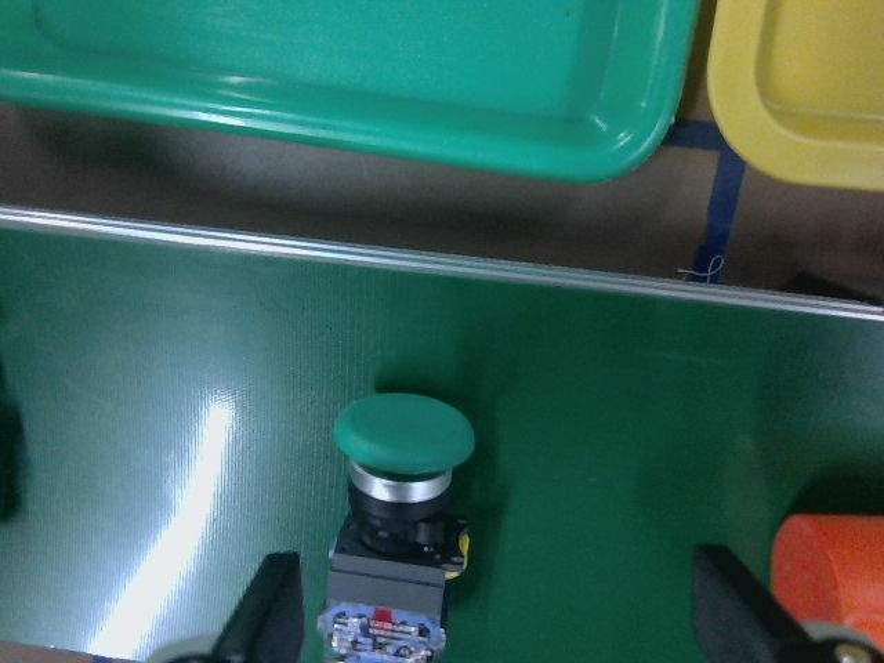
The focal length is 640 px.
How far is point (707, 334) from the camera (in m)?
0.179
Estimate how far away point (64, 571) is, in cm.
21.8
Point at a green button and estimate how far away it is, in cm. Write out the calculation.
Location: (397, 434)
Edges: (334, 435), (473, 435)
Span in the image = 473 - 334 = 139 px
Physical span ≈ 3.7 cm
Depth = focal length * physical span / span in the image = 640 * 3.7 / 139 = 17.0 cm
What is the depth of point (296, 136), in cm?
21.5
